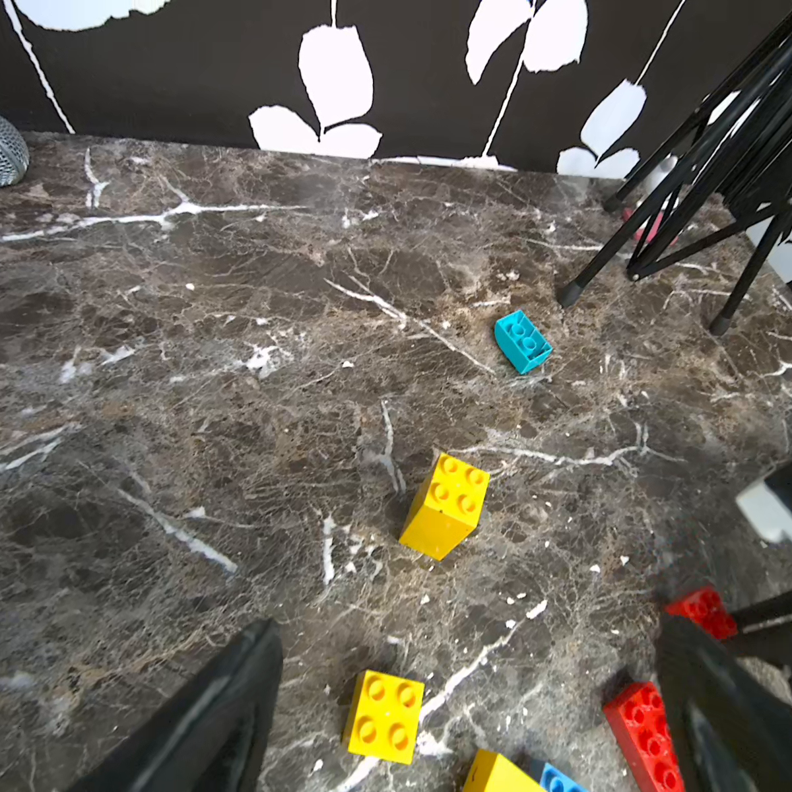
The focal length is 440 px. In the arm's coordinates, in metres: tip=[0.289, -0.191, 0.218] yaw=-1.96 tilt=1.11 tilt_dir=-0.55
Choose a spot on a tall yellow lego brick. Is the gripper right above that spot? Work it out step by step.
Tall yellow lego brick: at (383, 724)
Going straight down, the gripper lands at: (364, 685)
Error right in the image ≈ 0.011 m
Error up in the image ≈ -0.015 m
Image right, in the arm's axes = (cos(yaw), sin(yaw)) = (cos(-1.96), sin(-1.96)) = (-0.379, -0.925)
Image up, in the arm's axes = (-sin(yaw), cos(yaw)) = (0.925, -0.379)
Move = error right × image right + error up × image up = 0.011 × (-0.379, -0.925) + (-0.015) × (0.925, -0.379) = (-0.018, -0.004) m
Target = tip + move = (0.289, -0.191) + (-0.018, -0.004) = (0.271, -0.195) m
Length of the move = √((-0.018)² + (-0.004)²) = 0.018 m
Lined up (within 0.02 m)? 0.018 < 0.02, so yes
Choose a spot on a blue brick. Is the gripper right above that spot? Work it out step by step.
Blue brick: at (519, 339)
Going straight down, the gripper lands at: (364, 685)
Error right in the image ≈ 0.110 m
Error up in the image ≈ 0.251 m
Image right, in the arm's axes = (cos(yaw), sin(yaw)) = (cos(-1.96), sin(-1.96)) = (-0.379, -0.925)
Image up, in the arm's axes = (-sin(yaw), cos(yaw)) = (0.925, -0.379)
Move = error right × image right + error up × image up = 0.110 × (-0.379, -0.925) + 0.251 × (0.925, -0.379) = (0.190, -0.197) m
Target = tip + move = (0.289, -0.191) + (0.190, -0.197) = (0.479, -0.388) m
Length of the move = √(0.190² + (-0.197)²) = 0.274 m
Lined up (within 0.02 m)? 0.274 ≥ 0.02, so no
